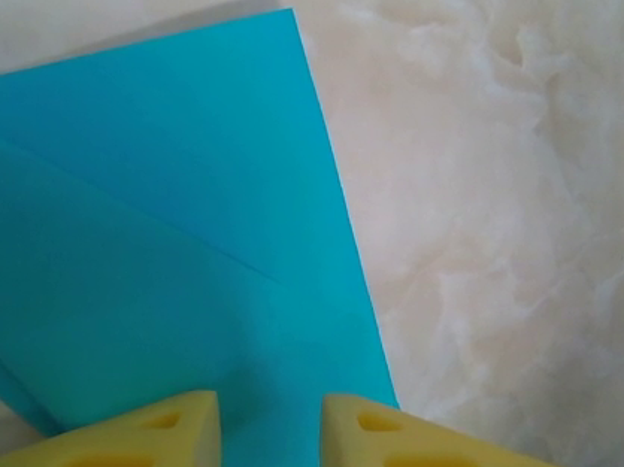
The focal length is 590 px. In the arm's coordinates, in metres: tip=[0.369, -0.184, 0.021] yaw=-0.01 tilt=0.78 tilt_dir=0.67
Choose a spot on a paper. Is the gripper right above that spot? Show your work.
Paper: pixel (126, 230)
Spot straight below the gripper: (246, 408)
Offset right in the picture ≈ -0.022 m
Offset up in the picture ≈ 0.030 m
Picture right, in the arm's axes = (cos(yaw), sin(yaw)) = (cos(-0.01), sin(-0.01)) = (1.000, -0.010)
Picture up, in the arm's axes = (-sin(yaw), cos(yaw)) = (0.010, 1.000)
Move = offset right × picture right + offset up × picture up = -0.022 × (1.000, -0.010) + 0.030 × (0.010, 1.000) = (-0.022, 0.030) m
New position = tip + move = (0.369, -0.184) + (-0.022, 0.030) = (0.347, -0.154) m
Length of the move = √((-0.022)² + 0.030²) = 0.037 m
Lined up (within 0.02 m)? 0.037 ≥ 0.02, so no
